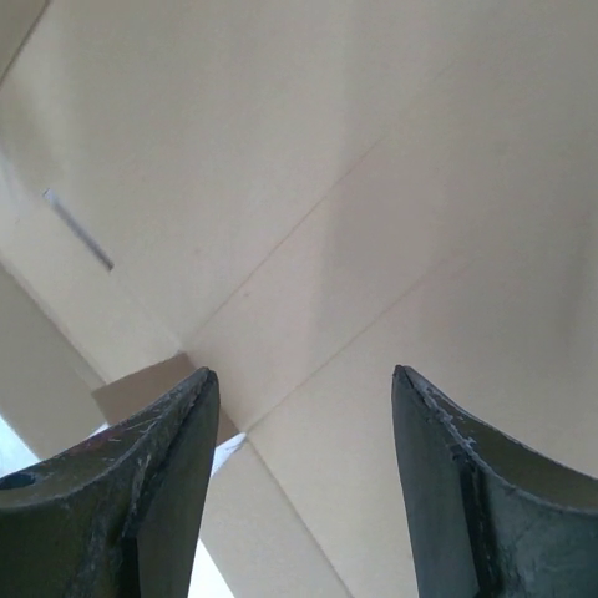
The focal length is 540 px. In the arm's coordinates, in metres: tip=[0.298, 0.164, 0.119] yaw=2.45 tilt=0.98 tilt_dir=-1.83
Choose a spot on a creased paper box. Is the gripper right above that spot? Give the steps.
Creased paper box: pixel (440, 187)
Where the gripper would land: (433, 347)
Error right in the image ≈ 0.003 m
Error up in the image ≈ 0.070 m
Image right, in the arm's axes = (cos(yaw), sin(yaw)) = (cos(2.45), sin(2.45)) = (-0.770, 0.638)
Image up, in the arm's axes = (-sin(yaw), cos(yaw)) = (-0.638, -0.770)
Move = error right · image right + error up · image up = 0.003 · (-0.770, 0.638) + 0.070 · (-0.638, -0.770) = (-0.047, -0.052) m
Target = tip + move = (0.298, 0.164) + (-0.047, -0.052) = (0.251, 0.112) m
Length of the move = √((-0.047)² + (-0.052)²) = 0.070 m
Lined up (within 0.02 m)? 0.070 ≥ 0.02, so no
